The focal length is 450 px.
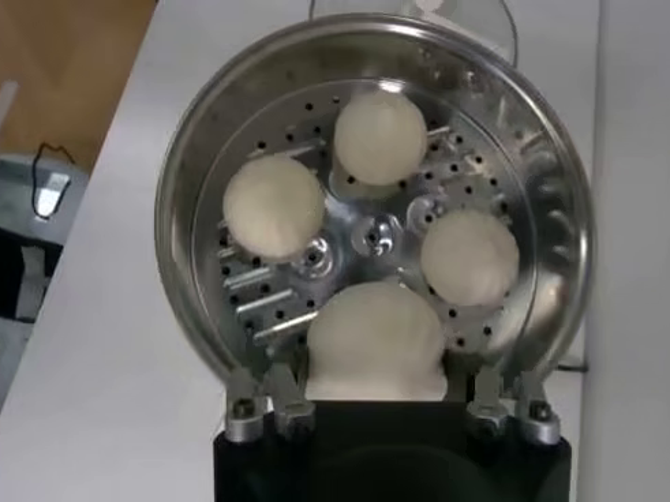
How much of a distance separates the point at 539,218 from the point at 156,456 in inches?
16.71

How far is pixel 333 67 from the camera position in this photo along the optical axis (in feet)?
1.22

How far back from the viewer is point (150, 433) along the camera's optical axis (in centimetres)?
45.5

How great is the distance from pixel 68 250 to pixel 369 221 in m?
0.34

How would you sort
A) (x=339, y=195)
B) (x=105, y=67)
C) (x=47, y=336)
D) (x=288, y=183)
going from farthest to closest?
(x=105, y=67)
(x=47, y=336)
(x=339, y=195)
(x=288, y=183)

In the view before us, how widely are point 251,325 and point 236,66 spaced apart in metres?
0.19

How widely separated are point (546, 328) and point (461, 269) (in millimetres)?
70

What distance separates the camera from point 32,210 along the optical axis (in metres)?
1.08

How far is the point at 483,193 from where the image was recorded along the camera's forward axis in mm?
377

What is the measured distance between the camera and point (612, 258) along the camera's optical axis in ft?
1.63

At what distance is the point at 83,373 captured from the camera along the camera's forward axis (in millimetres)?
465

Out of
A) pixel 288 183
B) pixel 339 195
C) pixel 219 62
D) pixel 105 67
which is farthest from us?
pixel 105 67

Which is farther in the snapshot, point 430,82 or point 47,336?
point 47,336

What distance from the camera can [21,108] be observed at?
1.33m

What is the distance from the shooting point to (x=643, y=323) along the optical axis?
42.9cm

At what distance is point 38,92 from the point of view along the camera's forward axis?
1.35 m

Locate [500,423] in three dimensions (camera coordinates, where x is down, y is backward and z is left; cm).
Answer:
(5.8, -14.7, -5.6)

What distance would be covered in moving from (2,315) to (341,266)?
2.949 feet

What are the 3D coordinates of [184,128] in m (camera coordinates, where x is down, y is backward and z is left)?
(-0.082, -0.305, 0.101)

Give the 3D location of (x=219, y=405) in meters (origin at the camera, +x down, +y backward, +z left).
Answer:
(0.160, -0.466, 0.119)

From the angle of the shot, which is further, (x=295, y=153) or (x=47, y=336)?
(x=47, y=336)

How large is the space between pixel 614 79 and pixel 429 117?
338mm
